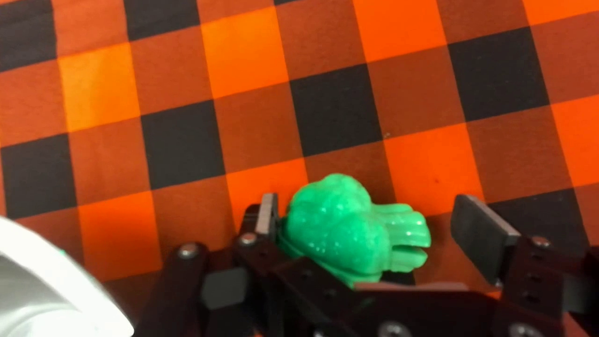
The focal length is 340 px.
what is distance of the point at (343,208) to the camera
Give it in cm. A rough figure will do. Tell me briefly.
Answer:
About 15 cm.
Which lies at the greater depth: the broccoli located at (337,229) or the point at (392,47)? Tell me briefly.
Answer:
The point at (392,47) lies farther out.
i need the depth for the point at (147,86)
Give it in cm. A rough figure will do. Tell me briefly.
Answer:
I'd estimate 19 cm.
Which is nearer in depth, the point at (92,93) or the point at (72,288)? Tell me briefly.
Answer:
The point at (72,288) is nearer the lens.
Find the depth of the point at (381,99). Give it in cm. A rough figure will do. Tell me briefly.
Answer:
I'd say 18 cm.
